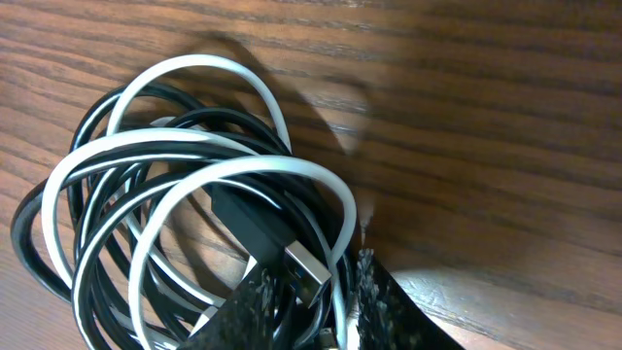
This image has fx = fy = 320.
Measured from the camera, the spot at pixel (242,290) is 7.4 centimetres away.
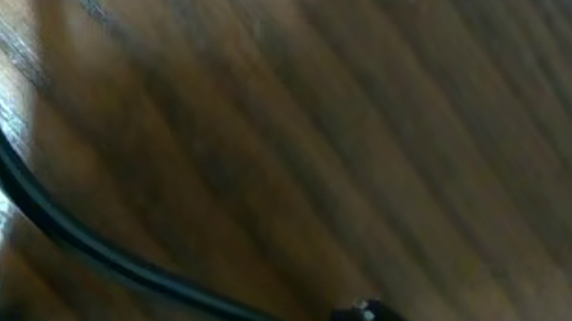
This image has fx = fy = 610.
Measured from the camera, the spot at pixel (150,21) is 8.9 centimetres away.
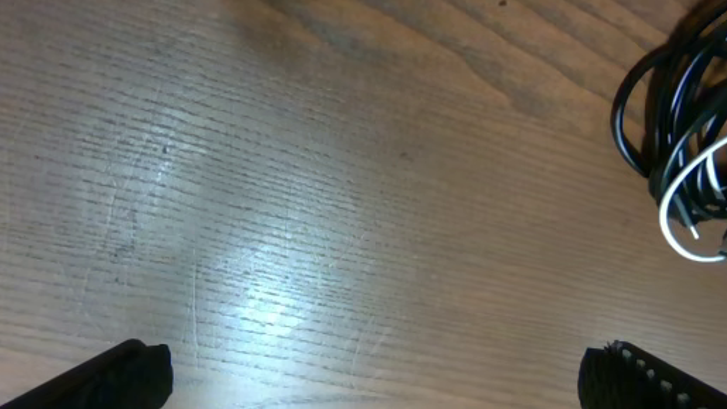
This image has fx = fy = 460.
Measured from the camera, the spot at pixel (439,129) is 20.1 centimetres away.
